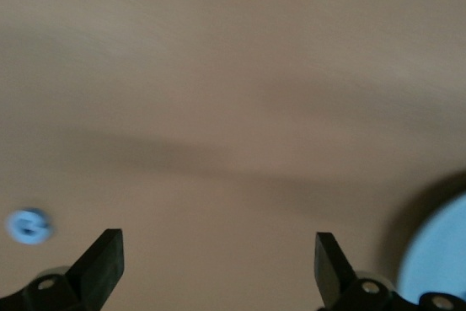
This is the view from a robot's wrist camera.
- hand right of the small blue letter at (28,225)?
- yes
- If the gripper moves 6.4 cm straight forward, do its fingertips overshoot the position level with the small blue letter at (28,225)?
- no
